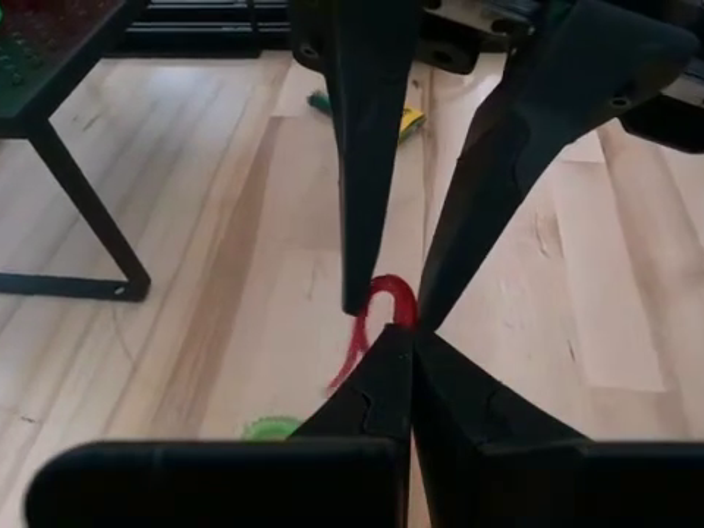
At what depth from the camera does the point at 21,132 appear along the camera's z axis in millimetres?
205

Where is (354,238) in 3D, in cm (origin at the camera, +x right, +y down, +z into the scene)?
(0.1, -0.6, 10.5)

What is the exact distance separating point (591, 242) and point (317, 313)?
0.19m

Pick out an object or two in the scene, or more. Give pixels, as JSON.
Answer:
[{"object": "red band", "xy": [405, 301]}]

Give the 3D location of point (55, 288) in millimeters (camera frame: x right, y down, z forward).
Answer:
(-195, 16, 316)

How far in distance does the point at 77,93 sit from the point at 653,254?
1.717 feet

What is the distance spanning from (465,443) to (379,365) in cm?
2.4

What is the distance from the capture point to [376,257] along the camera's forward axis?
0.11 metres

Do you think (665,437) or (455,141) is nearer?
(665,437)

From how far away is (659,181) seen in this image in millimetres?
344

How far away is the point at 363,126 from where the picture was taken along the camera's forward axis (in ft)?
0.34

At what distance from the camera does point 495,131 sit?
111mm

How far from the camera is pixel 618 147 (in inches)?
14.60

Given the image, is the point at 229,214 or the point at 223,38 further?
the point at 223,38

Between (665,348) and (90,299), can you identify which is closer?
(665,348)

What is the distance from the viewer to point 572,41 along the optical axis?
9.6cm

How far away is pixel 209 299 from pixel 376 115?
0.751 ft

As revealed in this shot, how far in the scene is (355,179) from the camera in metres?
0.10
